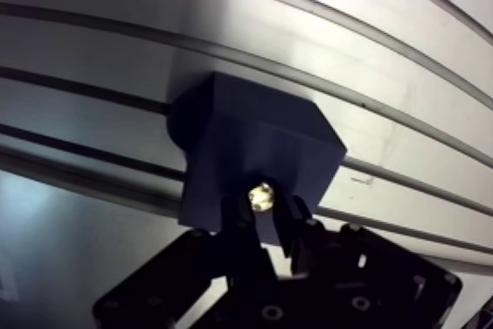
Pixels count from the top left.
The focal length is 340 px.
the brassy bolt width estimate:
1.4 cm.
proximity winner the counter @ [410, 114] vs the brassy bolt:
The brassy bolt.
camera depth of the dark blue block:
16.5 cm.
